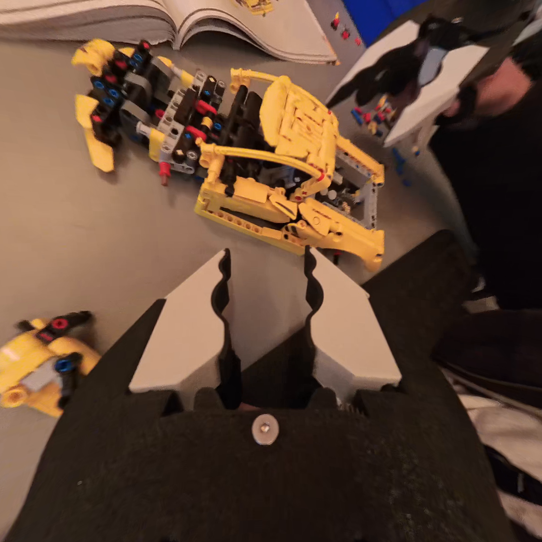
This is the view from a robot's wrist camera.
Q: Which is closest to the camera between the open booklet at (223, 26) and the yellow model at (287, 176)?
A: The yellow model
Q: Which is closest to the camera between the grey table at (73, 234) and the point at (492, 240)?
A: The grey table at (73, 234)
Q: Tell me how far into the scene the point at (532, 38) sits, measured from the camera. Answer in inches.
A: 39.3 in
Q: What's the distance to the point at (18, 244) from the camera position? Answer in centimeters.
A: 12.4 cm
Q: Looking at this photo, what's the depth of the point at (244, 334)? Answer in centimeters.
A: 17.1 cm
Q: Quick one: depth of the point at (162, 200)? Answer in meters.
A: 0.167 m
